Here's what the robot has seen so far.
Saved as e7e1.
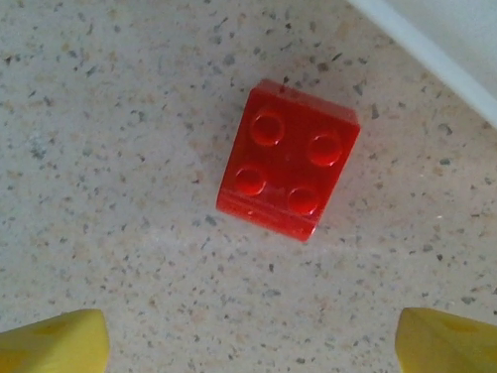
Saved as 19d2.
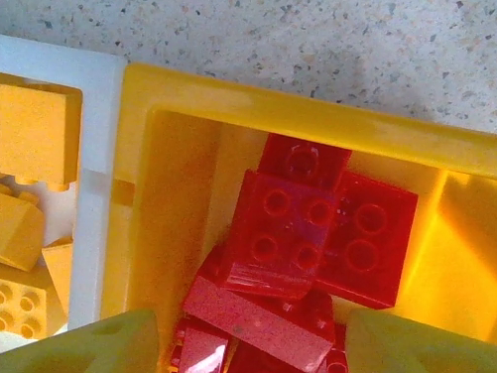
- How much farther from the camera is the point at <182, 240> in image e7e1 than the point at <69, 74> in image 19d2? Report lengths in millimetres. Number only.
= 48
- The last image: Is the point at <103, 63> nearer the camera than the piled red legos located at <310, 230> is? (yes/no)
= yes
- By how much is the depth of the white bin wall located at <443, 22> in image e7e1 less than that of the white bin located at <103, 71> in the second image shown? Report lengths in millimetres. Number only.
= 27
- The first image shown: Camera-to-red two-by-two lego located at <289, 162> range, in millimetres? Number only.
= 107
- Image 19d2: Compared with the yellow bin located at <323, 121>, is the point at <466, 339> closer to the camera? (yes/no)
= yes
